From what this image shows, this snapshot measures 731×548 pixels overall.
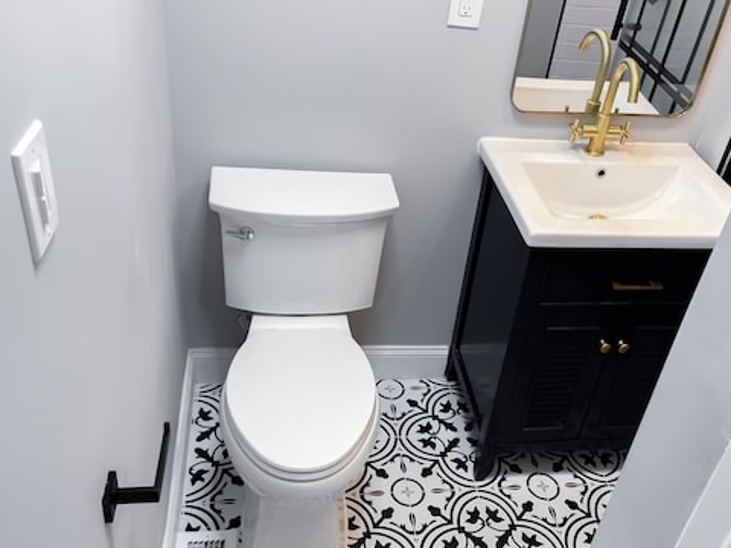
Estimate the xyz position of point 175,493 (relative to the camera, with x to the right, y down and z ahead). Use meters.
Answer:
(-0.49, 0.56, 1.82)

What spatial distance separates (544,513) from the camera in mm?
1926

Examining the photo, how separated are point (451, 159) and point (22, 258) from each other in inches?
53.2

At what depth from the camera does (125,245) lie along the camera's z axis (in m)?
1.22

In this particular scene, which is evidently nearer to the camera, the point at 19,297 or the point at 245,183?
the point at 19,297

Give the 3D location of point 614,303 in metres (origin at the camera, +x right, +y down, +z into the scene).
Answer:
(0.60, 0.07, 1.66)

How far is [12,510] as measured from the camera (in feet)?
2.21

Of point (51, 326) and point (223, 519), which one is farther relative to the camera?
point (223, 519)

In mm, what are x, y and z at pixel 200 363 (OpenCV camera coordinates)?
(-509, 275, 2185)

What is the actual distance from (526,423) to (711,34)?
3.75 feet

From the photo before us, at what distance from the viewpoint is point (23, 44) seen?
0.72m

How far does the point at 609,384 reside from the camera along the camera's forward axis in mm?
1825

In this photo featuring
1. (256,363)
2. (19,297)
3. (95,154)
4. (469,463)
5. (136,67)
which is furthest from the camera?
(469,463)

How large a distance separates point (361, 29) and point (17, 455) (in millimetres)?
1295

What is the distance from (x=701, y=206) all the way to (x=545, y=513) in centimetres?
93

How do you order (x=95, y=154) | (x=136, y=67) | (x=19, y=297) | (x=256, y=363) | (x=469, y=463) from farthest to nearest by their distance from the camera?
(x=469, y=463) > (x=256, y=363) > (x=136, y=67) > (x=95, y=154) > (x=19, y=297)

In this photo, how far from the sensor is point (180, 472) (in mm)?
1893

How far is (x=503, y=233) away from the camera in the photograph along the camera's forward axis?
1.76 metres

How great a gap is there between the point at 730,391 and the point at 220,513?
156 cm

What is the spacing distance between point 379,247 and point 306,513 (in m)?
0.68

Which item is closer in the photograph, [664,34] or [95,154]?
[95,154]

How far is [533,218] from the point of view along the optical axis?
5.04 feet

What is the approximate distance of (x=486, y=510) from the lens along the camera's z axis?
1.92 meters
